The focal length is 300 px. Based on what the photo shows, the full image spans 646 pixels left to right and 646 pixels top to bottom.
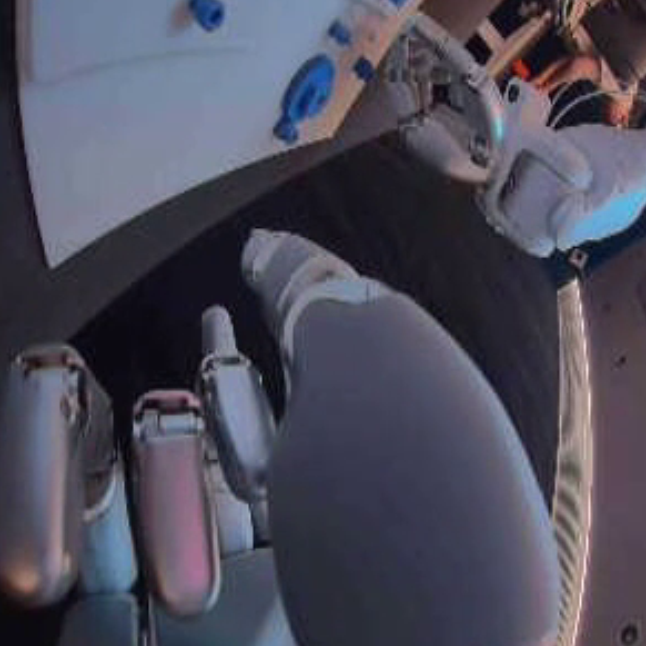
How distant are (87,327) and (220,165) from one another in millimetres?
186

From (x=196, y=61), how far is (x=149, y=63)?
3.3 centimetres

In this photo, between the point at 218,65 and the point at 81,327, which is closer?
the point at 218,65

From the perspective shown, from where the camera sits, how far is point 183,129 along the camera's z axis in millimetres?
184

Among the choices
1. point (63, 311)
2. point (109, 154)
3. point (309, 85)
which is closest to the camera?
point (109, 154)

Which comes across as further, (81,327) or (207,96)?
(81,327)

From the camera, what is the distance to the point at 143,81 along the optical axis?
12.7 centimetres

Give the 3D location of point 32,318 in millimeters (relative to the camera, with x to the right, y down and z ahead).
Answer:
(-224, -11, 165)

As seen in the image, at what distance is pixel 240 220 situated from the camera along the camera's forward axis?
40.7 cm

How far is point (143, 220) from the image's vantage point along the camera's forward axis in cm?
23.4

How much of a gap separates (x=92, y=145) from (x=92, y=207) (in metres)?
0.04

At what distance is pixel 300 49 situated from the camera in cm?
21.8

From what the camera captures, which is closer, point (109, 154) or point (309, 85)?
point (109, 154)

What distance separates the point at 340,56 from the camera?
0.895 ft

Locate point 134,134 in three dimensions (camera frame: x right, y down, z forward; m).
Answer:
(-0.112, -0.096, 0.149)

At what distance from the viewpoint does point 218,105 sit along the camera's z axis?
0.20 m

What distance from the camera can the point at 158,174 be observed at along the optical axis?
0.20 m

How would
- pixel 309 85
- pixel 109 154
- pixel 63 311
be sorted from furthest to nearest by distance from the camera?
1. pixel 309 85
2. pixel 63 311
3. pixel 109 154

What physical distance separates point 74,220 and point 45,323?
93mm

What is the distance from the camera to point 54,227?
0.447ft

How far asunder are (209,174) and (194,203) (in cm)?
4.5

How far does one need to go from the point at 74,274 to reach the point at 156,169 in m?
0.10

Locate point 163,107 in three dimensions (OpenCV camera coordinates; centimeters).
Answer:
(-9.5, -11.0, 15.4)
